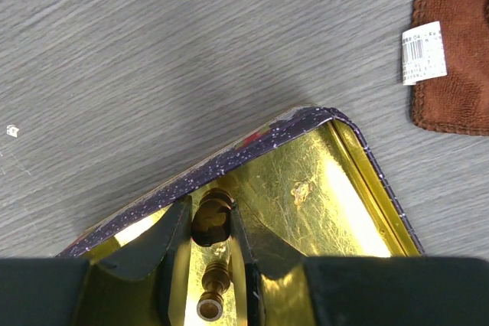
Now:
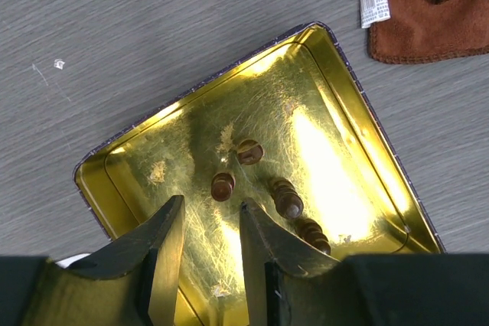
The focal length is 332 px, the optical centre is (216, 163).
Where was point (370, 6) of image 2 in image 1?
[416, 57]
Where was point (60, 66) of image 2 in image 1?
[14, 133]
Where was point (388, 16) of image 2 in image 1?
[443, 71]
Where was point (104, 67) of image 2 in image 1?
[66, 135]
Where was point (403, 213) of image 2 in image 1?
hidden
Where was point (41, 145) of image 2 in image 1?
[3, 224]
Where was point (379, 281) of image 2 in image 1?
on the gripper
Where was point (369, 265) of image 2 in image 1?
on the gripper
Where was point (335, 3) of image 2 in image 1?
[366, 49]
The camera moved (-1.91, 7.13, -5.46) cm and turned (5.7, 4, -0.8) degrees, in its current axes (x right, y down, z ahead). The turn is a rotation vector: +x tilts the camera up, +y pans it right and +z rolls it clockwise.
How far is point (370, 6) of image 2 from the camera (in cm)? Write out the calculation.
Match in image 1: (416, 57)
Lens distortion: small
With the camera's turn undone = (416, 57) rotated by (-5.7, -4, 0.8) degrees = (382, 98)
Shift in y = 98 − 6 = 92 px
Pixels from centre = 98 − 163 = -65 px
Depth = (focal length × move down − pixels from centre × move ahead) ÷ shift = (332 × 7.13 − (-65) × (-5.46)) ÷ 92 = (2367.16 − 354.9) ÷ 92 = 2012.26 ÷ 92 = 21.9 cm
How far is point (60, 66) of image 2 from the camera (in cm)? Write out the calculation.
Match in image 1: (14, 133)
Lens distortion: small
With the camera's turn undone = (14, 133) rotated by (-5.7, -4, 0.8) degrees = (-18, 162)
Shift in y = 162 − 66 = 96 px
Pixels from centre = 162 − 163 = -1 px
Depth = (focal length × move down − pixels from centre × move ahead) ÷ shift = (332 × 7.13 − (-1) × (-5.46)) ÷ 96 = (2367.16 − 5.46) ÷ 96 = 2361.7 ÷ 96 = 24.6 cm
